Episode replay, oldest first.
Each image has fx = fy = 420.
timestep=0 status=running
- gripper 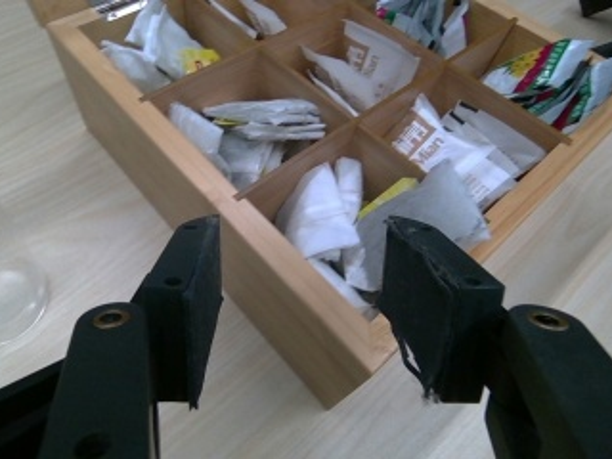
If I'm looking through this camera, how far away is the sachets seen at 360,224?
18.1cm
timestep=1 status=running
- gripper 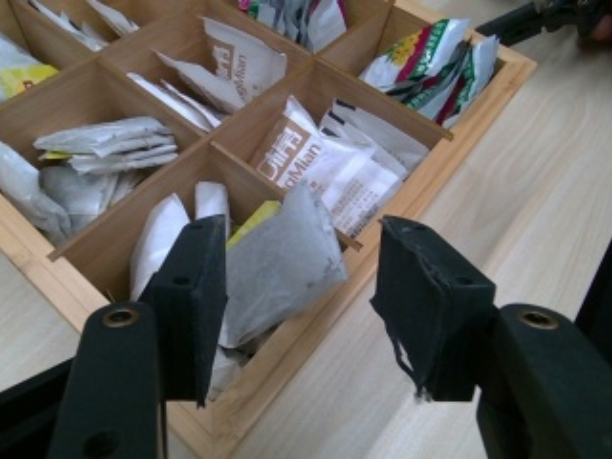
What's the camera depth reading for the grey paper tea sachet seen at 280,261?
12.5cm
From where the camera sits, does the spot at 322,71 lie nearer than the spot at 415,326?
no
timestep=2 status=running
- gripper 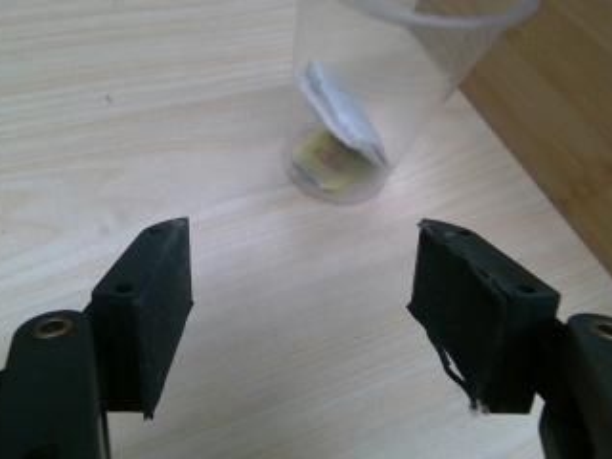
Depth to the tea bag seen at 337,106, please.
13.1cm
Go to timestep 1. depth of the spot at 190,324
7.3cm
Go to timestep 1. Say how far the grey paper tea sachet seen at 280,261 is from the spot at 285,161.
7.3cm
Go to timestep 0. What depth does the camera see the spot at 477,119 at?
22.3cm
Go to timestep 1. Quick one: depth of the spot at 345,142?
18.8cm
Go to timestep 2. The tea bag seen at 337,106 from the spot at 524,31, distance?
12.1cm
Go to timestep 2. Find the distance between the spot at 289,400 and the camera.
14.1cm
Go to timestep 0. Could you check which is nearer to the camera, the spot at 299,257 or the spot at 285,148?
the spot at 299,257
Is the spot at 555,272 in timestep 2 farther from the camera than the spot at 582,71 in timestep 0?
no
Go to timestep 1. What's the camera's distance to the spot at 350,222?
19.2cm
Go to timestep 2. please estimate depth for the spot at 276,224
17.4cm
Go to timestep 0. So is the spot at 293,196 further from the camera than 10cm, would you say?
yes
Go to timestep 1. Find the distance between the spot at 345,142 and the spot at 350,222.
3.6cm
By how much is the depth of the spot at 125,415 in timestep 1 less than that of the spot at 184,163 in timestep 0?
11.8cm
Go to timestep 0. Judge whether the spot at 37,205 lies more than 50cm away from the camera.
no
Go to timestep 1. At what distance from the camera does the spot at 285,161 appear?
18.6cm
